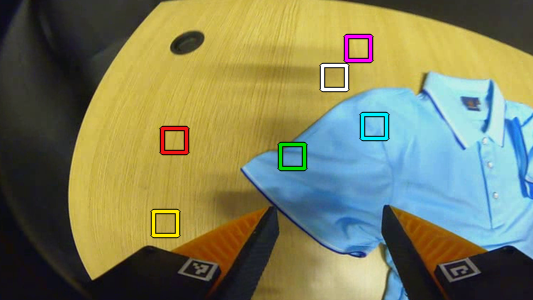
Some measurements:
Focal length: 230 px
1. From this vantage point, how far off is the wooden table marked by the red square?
About 9.3 in
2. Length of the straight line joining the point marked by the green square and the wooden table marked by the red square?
About 5.1 in
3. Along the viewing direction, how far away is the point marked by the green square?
About 8.6 in
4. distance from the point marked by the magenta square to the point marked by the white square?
About 3.0 in
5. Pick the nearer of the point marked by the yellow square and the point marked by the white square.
The point marked by the yellow square
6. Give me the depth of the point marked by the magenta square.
About 10.4 in
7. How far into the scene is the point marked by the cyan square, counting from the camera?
About 8.7 in
